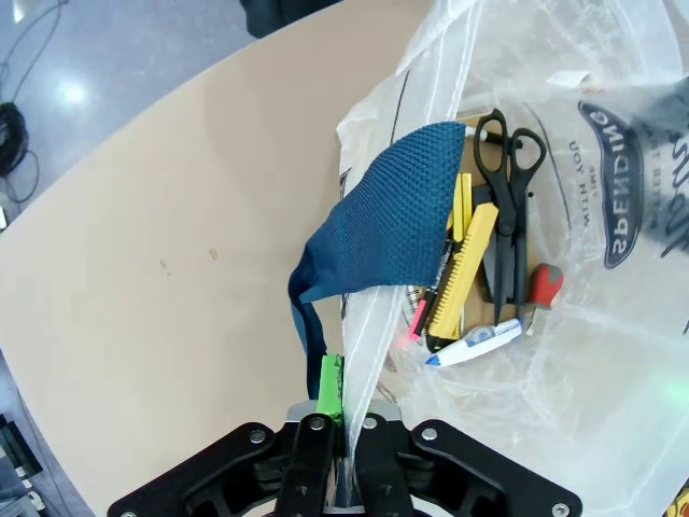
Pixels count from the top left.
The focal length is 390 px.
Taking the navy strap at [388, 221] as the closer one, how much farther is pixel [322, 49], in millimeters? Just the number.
271

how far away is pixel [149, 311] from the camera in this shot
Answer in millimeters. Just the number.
383

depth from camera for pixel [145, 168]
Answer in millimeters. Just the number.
376

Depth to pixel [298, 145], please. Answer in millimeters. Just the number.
377

